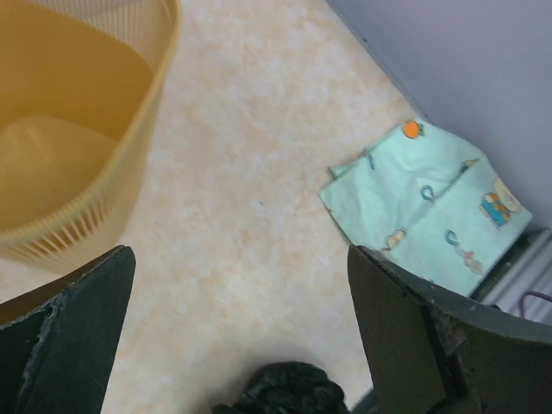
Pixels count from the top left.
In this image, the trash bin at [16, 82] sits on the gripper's left.
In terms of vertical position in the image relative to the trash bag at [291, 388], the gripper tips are further up.
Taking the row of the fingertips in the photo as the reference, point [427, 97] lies above it.
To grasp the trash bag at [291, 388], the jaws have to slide right.
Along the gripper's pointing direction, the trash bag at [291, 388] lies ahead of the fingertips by 41 millimeters.
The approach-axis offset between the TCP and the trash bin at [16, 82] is 317 millimeters.
